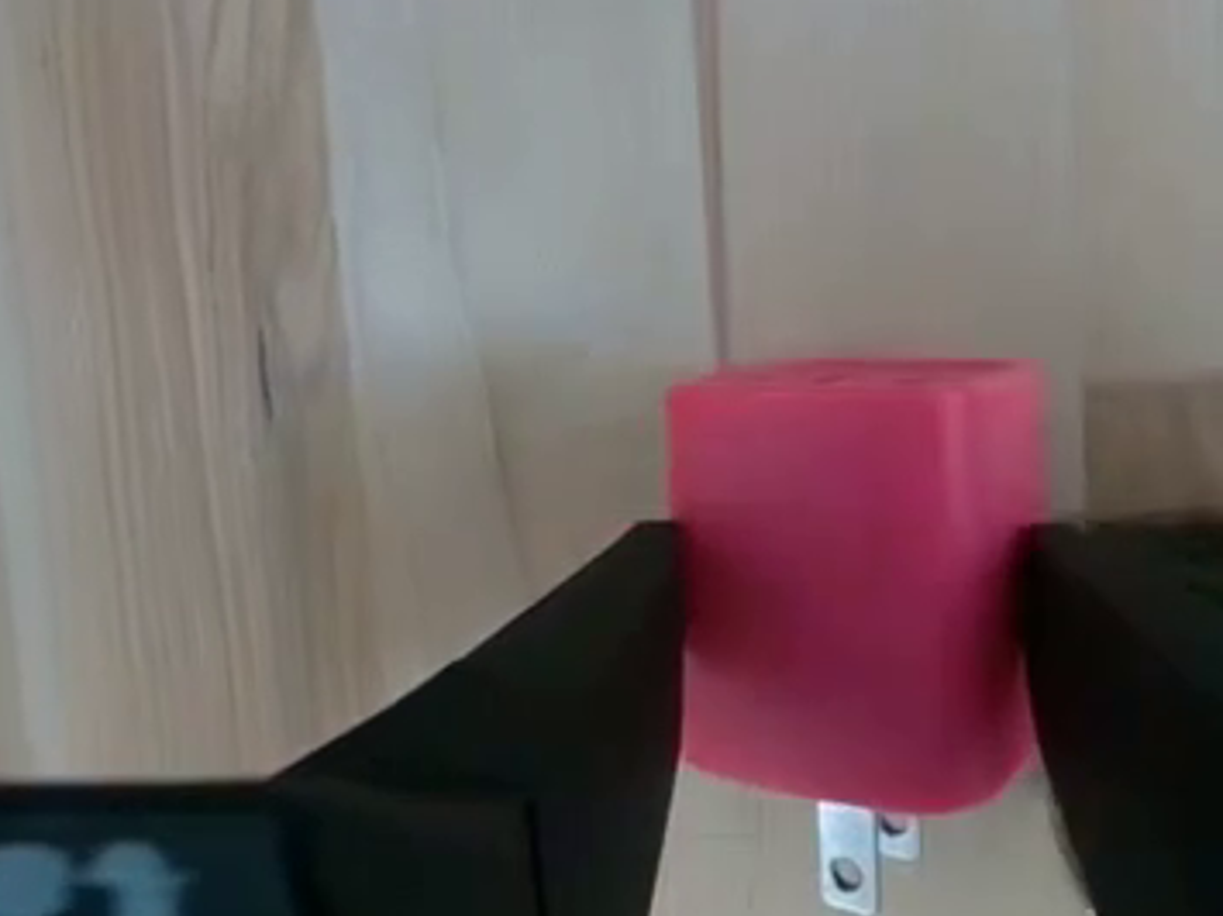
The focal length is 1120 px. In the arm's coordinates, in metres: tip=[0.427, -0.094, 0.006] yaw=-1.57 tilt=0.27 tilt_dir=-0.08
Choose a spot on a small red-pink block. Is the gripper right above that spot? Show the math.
Small red-pink block: pixel (856, 618)
Where the gripper would land: (865, 576)
Error right in the picture ≈ -0.002 m
Error up in the picture ≈ 0.000 m
Picture right, in the arm's axes = (cos(yaw), sin(yaw)) = (cos(-1.57), sin(-1.57)) = (0.001, -1.000)
Picture up, in the arm's axes = (-sin(yaw), cos(yaw)) = (1.000, 0.001)
Move = error right × picture right + error up × picture up = -0.002 × (0.001, -1.000) + 0.000 × (1.000, 0.001) = (0.000, 0.002) m
Goal = tip + move = (0.427, -0.094) + (0.000, 0.002) = (0.427, -0.092) m
Distance to move = √(0.000² + 0.002²) = 0.002 m
Lined up (within 0.02 m)? 0.002 < 0.02, so yes
